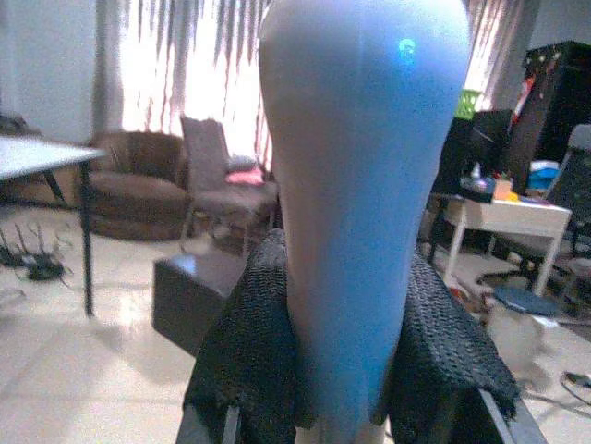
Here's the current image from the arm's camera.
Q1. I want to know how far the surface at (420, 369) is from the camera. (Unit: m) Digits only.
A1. 0.060

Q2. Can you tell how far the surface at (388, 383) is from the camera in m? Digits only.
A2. 0.066

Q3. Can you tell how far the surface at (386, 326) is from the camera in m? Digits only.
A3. 0.059

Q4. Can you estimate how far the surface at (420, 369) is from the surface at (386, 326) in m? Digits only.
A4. 0.009

